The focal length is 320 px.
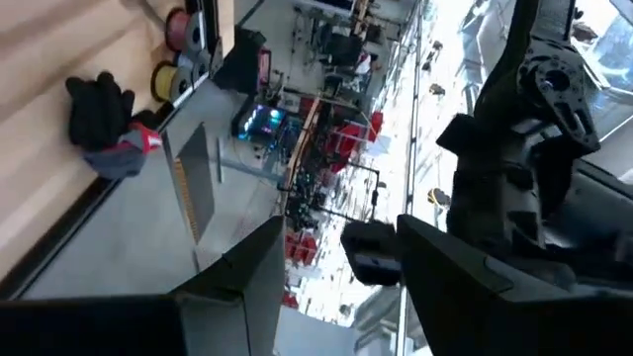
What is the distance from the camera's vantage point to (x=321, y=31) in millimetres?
5069

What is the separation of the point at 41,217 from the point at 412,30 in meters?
5.55

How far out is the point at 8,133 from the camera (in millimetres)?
294

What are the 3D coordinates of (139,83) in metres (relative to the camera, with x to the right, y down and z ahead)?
(-0.257, -0.138, 0.464)

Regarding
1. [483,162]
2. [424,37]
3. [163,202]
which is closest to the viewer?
[483,162]

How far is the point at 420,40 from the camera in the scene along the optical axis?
4946 millimetres

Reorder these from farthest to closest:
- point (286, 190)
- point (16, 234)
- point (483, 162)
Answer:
point (286, 190), point (16, 234), point (483, 162)

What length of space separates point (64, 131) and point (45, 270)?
164 millimetres

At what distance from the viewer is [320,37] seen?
5.06m

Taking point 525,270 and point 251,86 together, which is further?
point 251,86

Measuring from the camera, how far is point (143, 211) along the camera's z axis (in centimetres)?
251.2

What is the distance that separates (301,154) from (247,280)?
13.652 ft

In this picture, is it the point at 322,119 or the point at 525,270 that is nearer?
the point at 525,270

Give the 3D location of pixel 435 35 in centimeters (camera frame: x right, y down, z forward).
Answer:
(188.9, -221.2, 490.6)

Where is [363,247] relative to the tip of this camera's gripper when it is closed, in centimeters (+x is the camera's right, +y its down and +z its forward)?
(2.5, 3.3, 12.1)

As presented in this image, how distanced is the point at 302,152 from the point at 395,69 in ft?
6.91

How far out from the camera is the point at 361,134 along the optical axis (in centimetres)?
469.5

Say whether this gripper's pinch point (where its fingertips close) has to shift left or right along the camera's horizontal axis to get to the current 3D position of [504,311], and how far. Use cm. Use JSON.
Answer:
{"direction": "right", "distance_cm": 2.3}

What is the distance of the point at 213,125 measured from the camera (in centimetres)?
345.4

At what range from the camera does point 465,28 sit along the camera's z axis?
475.1cm

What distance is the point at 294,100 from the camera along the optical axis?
4.96 meters

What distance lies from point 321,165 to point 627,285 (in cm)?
434.6

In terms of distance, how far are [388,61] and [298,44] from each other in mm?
1462

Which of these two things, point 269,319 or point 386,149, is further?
point 386,149

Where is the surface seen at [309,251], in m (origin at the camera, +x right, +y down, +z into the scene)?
(-0.076, 1.072, 4.570)

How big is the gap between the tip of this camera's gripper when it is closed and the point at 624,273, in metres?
0.22

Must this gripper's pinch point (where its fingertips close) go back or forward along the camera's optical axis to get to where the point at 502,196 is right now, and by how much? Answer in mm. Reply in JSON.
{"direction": "forward", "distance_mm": 95}
